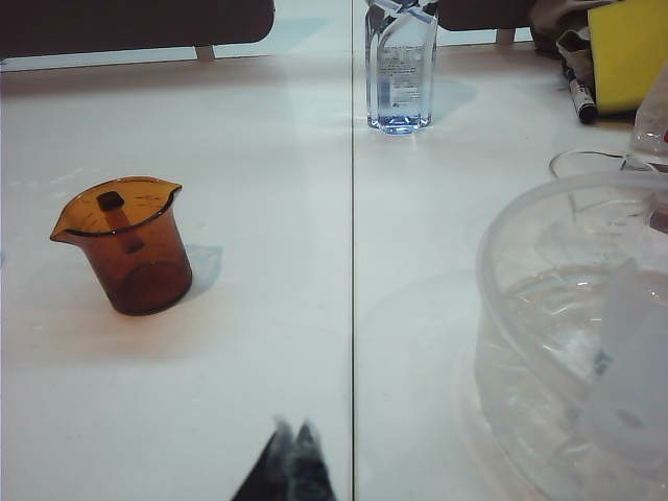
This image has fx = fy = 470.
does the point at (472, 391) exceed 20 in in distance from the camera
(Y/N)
N.
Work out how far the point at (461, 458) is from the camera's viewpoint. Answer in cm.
Maybe 20.1 cm.
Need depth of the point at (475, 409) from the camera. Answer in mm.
Its depth is about 218 mm.
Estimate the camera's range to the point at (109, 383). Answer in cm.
24.4 cm or so.
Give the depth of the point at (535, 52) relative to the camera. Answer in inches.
The point at (535, 52) sits about 22.7 in away.
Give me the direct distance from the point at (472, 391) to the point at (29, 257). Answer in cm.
Estimated: 30.3 cm.
